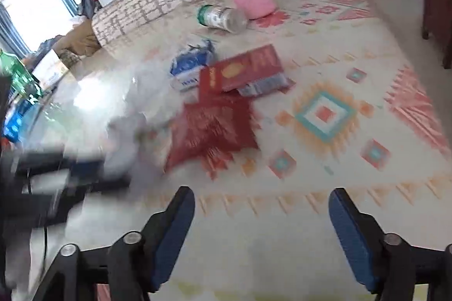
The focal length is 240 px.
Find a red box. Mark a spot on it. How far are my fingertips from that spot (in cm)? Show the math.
Where the fingertips would meet: pixel (263, 193), depth ≈ 12.9 cm
Red box: pixel (253, 73), depth ≈ 22.3 cm
Forward = object depth - fingertip depth = 22.3 - 12.9 = 9.4 cm
Right of the fingertips ≈ -0.8 cm
Down from the fingertips ≈ -8.9 cm
Distance = sqrt(forward^2 + right^2 + down^2) = sqrt(9.4^2 + (-0.8)^2 + (-8.9)^2) = 13.0 cm
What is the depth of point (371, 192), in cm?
14.3
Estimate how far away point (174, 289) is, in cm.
13.5
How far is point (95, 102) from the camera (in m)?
0.38
